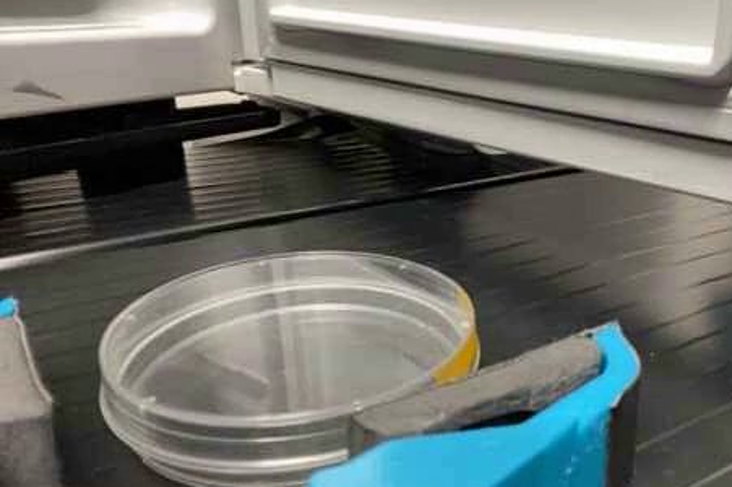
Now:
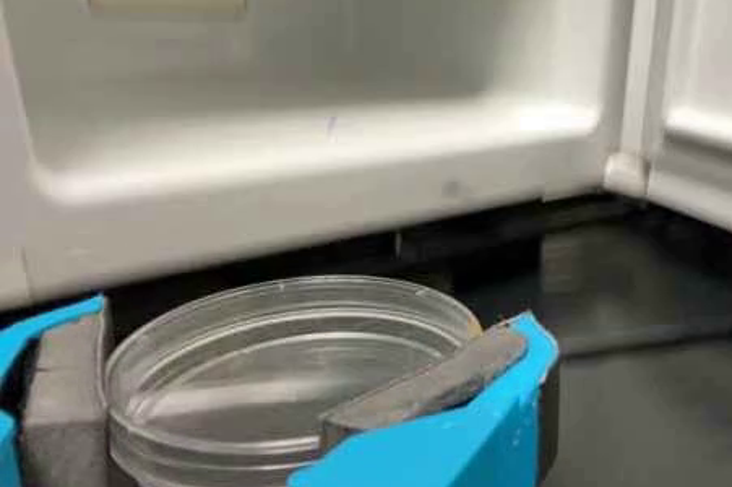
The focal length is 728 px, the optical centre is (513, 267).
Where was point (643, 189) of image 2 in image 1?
[270, 93]
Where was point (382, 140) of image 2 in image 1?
out of view
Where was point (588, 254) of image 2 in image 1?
[226, 165]
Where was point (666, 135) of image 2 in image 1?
[275, 27]
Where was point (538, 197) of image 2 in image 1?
[156, 106]
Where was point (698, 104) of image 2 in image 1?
out of view
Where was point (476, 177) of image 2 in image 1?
[66, 80]
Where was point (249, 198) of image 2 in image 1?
out of view
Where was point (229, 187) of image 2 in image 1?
out of view
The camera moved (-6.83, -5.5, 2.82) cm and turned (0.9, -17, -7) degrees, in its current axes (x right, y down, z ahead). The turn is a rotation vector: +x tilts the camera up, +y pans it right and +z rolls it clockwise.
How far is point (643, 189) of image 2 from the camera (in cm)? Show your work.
In image 1: (270, 93)
Lens distortion: small
Corrected for the turn = (270, 93) rotated by (-0.9, 17, 7) degrees = (515, 99)
Shift in x = 515 - 643 = -128 px
Pixels from centre = 515 - 513 = 2 px
Depth = (focal length × move right - pixels from centre × move ahead) / shift = (728 × (-6.83) - 2 × 2.82) / (-128) = (-4972.24 - 5.64) / (-128) = -4977.88 / (-128) = 38.9 cm
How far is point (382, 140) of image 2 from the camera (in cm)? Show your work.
In image 1: out of view, so can't triangulate
Estimated depth ≈ 33.9 cm
